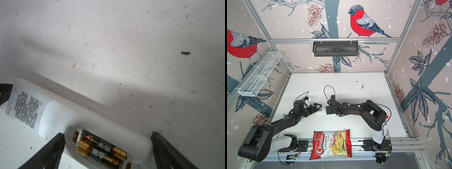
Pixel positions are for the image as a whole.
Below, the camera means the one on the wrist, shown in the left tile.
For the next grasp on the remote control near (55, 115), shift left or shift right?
left
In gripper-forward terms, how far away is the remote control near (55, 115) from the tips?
approximately 2.0 centimeters
